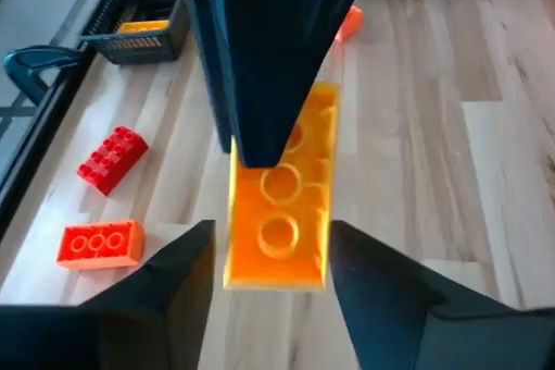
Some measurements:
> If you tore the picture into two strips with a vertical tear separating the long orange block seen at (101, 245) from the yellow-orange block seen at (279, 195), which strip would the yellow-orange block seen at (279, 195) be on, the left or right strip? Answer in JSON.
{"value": "right"}
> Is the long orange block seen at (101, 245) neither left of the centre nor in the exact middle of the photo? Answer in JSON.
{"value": "no"}
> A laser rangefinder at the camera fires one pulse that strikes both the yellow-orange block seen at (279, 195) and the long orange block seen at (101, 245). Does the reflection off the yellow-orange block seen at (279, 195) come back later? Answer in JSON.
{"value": "no"}
